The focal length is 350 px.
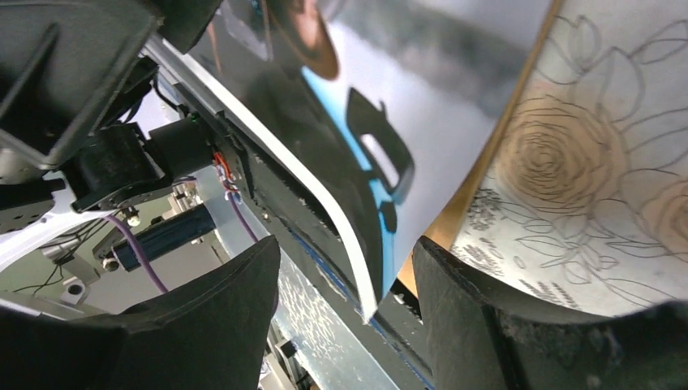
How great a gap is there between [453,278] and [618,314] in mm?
64

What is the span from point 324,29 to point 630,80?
122 mm

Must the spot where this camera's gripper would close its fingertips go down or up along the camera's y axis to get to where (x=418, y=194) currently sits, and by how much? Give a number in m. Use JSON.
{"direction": "up", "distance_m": 0.020}

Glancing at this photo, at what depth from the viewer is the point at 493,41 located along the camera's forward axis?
0.333ft

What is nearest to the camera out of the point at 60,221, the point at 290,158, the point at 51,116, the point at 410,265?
the point at 51,116

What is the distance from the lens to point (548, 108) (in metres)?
0.101

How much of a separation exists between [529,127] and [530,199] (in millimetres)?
26

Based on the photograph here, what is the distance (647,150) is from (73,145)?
0.198 metres

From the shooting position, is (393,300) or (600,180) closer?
(600,180)

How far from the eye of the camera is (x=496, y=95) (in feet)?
0.355

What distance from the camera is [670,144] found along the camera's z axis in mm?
82

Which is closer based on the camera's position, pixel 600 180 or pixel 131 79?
pixel 600 180

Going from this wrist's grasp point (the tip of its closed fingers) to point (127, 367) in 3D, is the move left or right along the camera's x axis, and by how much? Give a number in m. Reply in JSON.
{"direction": "left", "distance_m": 0.032}

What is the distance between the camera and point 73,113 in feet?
0.463

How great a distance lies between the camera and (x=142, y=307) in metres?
0.075

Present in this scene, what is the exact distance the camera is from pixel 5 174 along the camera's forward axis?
22.4cm

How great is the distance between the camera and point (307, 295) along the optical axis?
0.412 metres

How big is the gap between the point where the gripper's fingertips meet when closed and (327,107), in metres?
0.079

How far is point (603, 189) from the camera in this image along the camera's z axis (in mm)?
99

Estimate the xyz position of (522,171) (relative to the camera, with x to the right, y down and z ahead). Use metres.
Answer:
(0.059, -0.009, 0.117)

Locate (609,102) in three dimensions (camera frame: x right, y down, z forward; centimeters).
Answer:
(6.7, -2.4, 8.8)

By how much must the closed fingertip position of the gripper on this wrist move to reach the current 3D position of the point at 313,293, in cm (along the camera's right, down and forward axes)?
(-3.7, 8.7, 24.2)

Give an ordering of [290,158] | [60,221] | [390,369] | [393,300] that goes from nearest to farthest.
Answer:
[393,300] → [290,158] → [390,369] → [60,221]

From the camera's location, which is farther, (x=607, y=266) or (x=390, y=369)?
(x=390, y=369)

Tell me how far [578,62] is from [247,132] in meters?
0.300

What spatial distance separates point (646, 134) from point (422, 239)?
73 millimetres

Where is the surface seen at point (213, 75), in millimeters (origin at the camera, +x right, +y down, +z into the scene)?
(-125, -115, 327)
